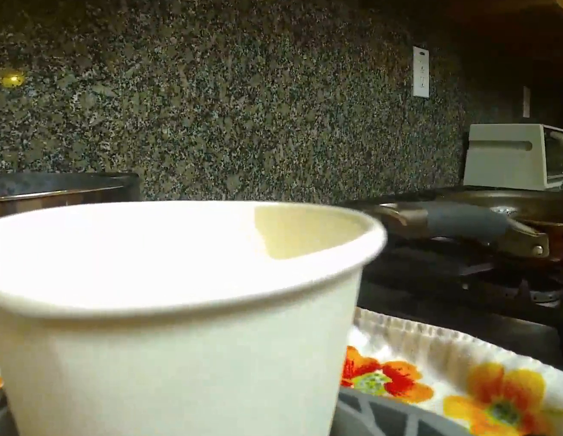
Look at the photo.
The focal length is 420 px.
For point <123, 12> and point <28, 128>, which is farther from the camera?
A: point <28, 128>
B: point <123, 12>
B
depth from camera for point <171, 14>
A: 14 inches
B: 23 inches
B
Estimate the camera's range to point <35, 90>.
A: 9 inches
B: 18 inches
B
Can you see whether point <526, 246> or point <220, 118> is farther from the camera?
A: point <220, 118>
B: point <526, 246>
A
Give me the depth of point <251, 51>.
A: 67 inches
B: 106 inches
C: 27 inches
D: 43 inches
C
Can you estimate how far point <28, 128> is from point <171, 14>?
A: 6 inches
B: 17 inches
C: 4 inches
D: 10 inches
D
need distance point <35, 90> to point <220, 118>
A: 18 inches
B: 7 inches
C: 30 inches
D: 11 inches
D
